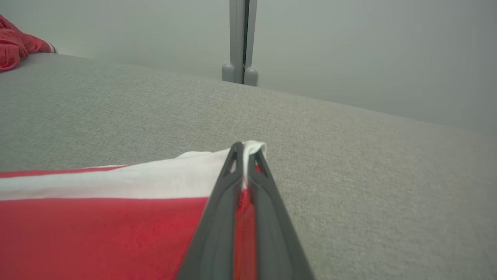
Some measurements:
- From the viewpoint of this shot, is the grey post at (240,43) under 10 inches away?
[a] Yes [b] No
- [b] No
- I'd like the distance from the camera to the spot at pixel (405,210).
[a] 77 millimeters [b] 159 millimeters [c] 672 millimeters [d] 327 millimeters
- [b] 159 millimeters
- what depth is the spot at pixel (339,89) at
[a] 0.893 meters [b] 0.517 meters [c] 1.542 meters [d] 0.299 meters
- [b] 0.517 meters
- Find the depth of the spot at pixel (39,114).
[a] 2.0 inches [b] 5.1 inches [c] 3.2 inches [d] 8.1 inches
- [d] 8.1 inches
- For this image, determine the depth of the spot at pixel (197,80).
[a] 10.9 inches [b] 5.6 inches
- [a] 10.9 inches
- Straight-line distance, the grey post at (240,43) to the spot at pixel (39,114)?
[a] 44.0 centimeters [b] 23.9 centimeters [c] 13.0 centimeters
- [a] 44.0 centimeters
